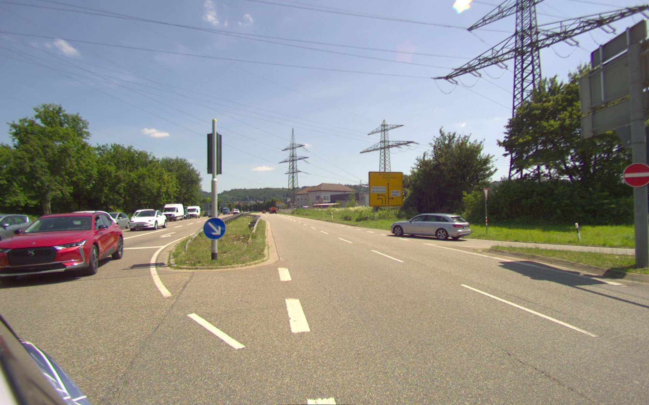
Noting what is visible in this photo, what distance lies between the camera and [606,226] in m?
20.5

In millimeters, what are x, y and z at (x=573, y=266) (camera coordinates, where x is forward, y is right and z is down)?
(9227, 6950, 1721)

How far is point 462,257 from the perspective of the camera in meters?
11.1

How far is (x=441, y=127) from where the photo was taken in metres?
35.8

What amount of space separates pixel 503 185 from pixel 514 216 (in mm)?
2437

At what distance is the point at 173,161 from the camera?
77.2 meters

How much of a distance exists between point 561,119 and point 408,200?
1930cm

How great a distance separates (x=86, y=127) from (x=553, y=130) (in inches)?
2018

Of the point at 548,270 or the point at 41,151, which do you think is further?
the point at 41,151

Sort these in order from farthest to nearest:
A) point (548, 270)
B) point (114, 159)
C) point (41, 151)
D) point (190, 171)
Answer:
point (190, 171) → point (114, 159) → point (41, 151) → point (548, 270)

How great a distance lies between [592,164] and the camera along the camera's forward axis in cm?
2598

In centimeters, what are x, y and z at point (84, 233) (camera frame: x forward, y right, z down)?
(828, -577, 77)

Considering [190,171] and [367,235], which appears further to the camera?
[190,171]

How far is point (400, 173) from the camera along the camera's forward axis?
34.2 meters

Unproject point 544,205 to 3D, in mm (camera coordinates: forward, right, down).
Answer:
(22955, 15342, 282)

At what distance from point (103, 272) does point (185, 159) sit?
252 ft

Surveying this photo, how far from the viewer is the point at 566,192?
22727mm

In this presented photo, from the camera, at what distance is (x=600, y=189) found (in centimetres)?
2182

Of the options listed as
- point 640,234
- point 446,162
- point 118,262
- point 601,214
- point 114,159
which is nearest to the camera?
point 118,262

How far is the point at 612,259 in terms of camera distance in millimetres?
9307

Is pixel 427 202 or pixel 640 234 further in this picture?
pixel 427 202

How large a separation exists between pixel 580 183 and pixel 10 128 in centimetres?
5539

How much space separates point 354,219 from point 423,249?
25.1 m
